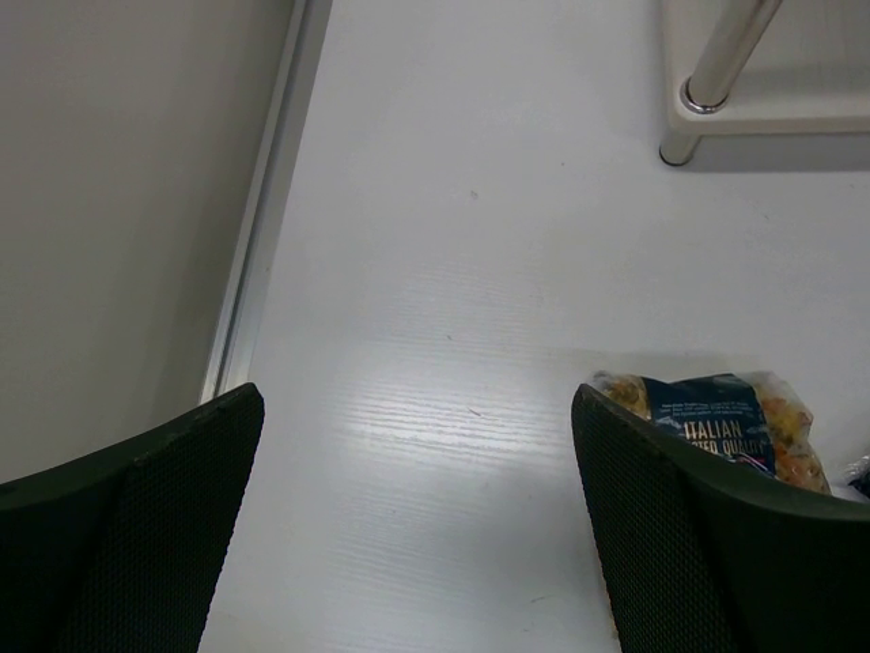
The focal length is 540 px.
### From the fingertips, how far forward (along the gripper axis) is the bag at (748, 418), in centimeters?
Roughly 7.0 cm ahead of the tips.

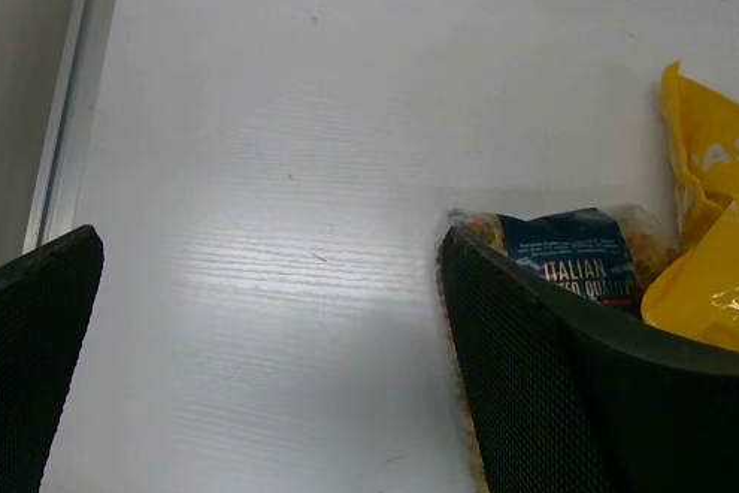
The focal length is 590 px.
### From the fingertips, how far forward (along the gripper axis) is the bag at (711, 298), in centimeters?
Roughly 4.5 cm ahead of the tips.

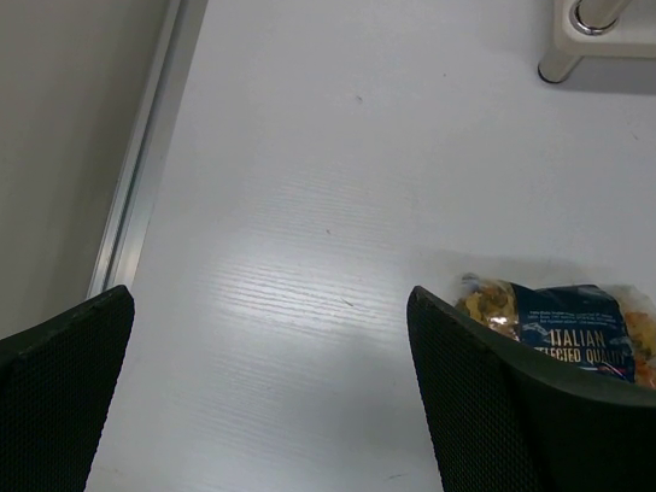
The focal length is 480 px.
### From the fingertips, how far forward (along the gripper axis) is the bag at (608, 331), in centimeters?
Roughly 5.4 cm ahead of the tips.

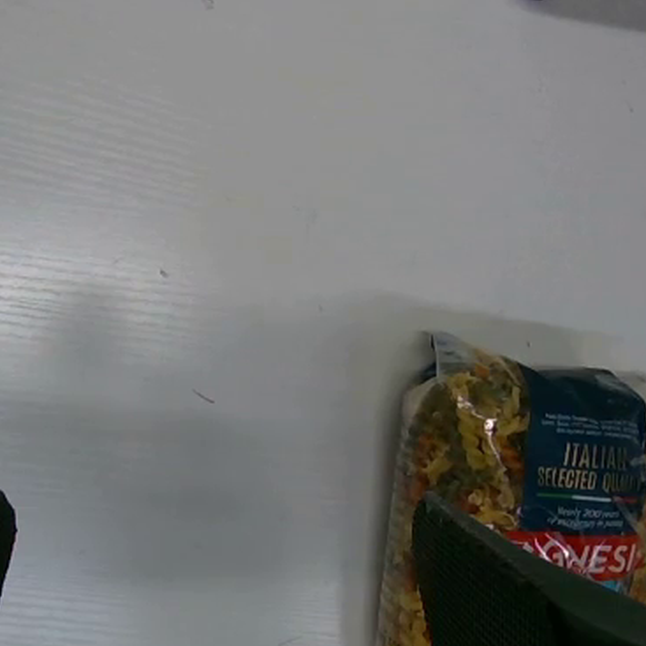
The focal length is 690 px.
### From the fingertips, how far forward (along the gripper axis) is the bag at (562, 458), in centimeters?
Roughly 8.6 cm ahead of the tips.

